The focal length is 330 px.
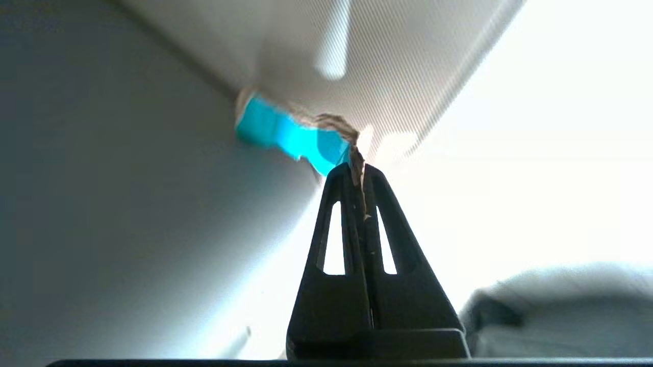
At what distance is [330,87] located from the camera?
0.185 meters

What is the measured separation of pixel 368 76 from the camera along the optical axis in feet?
0.561

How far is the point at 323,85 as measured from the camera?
18.7 centimetres

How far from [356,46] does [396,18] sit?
0.024 meters

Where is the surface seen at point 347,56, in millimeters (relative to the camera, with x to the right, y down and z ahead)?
(11, -66, 172)

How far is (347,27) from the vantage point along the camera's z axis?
6.50 inches

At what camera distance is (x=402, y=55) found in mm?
158

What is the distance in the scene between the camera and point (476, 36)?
140mm

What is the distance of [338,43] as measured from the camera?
0.563 ft

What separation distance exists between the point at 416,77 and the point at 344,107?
45 millimetres

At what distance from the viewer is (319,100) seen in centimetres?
19.3

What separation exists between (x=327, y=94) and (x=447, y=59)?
0.068 metres

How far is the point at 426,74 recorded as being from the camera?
15.6 cm

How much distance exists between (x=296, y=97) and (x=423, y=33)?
81 millimetres

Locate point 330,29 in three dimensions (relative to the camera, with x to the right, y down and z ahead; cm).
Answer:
(0.2, -8.0, 17.0)

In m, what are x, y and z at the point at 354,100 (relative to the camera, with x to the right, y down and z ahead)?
(0.015, -0.046, 0.182)
